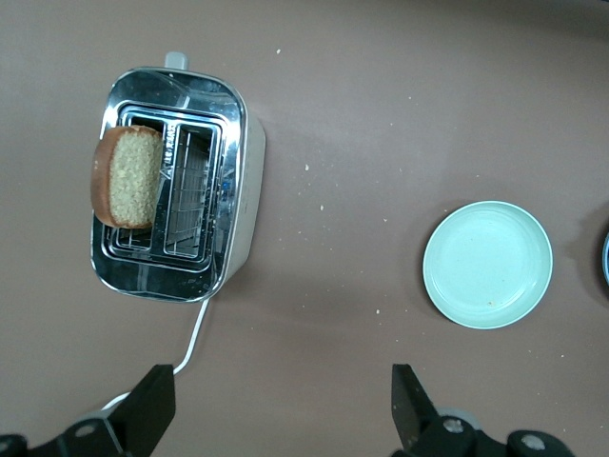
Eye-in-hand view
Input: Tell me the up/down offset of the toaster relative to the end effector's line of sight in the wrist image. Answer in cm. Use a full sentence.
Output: The TCP, moving up or down in the tool frame to center on the toaster, needs to go 7.5 centimetres up.
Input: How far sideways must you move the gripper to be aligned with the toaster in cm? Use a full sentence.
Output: The side-to-side move that centers the gripper on the toaster is 6.5 centimetres to the left.
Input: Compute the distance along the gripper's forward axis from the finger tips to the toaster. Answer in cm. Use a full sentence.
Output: Along the tool axis, the toaster sits beyond the tool tip by 24.2 centimetres.
